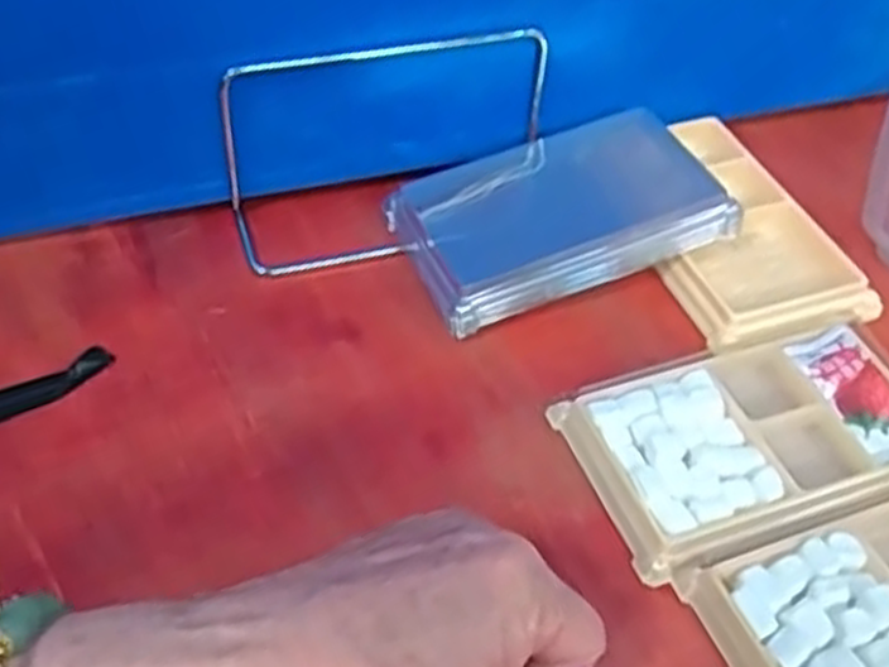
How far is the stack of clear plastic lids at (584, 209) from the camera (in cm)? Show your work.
Endpoints: (415, 267), (698, 160)
Physical size ≈ 13.8 cm
Size in the image = √((698 - 415)² + (267 - 160)²) = 303 px
Focal length ≈ 1000 px
Distance = focal length · physical size / size in the image = 1000 · 13.8 / 303 = 45.5 cm
